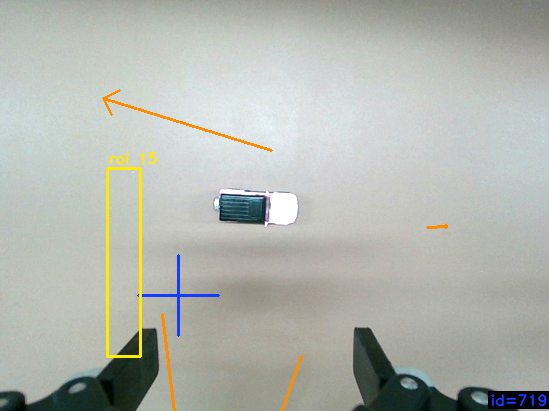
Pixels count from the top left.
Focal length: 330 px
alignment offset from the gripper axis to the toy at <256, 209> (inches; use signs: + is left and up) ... (0.9, 1.2)
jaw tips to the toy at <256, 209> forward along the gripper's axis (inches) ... 13.9
